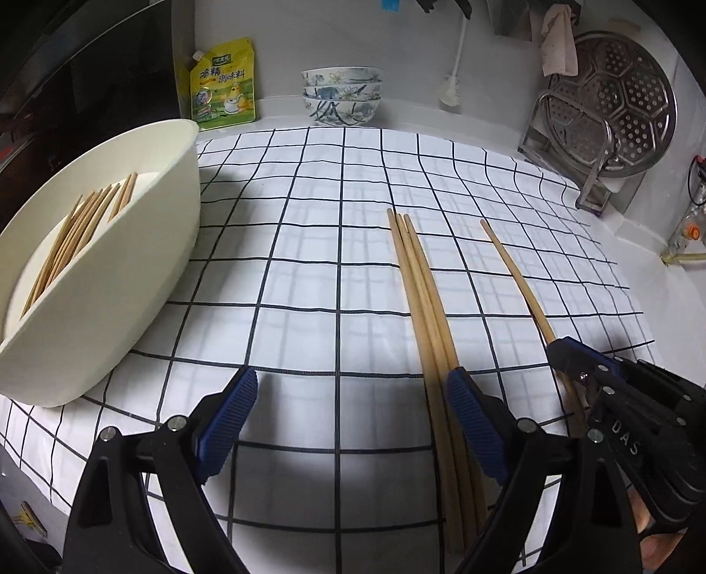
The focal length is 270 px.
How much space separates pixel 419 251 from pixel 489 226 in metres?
0.098

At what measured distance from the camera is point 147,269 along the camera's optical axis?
4.30 inches

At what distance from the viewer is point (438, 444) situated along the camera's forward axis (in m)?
0.112

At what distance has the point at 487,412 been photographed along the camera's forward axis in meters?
0.079

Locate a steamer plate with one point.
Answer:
[608, 110]

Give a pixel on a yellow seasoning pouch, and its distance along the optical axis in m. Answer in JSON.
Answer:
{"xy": [222, 84], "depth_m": 0.328}

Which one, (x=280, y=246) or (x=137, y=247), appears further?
(x=280, y=246)

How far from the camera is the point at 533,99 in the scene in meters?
0.350

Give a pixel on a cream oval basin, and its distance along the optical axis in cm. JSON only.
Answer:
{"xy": [132, 264], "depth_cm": 9.5}

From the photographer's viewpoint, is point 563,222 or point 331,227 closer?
point 331,227

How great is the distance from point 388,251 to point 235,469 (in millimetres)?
166

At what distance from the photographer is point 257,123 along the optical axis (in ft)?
1.257

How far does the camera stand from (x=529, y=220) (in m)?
0.250

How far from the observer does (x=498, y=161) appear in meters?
0.294

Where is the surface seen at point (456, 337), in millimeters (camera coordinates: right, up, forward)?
(62, -25, 151)

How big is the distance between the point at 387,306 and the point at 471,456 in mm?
98

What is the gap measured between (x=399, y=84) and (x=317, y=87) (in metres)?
0.191

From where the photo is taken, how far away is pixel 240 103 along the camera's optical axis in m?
0.357

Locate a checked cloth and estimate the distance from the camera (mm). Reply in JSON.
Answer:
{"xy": [308, 220], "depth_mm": 207}

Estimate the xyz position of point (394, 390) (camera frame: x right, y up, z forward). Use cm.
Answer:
(2.1, -4.8, 12.9)
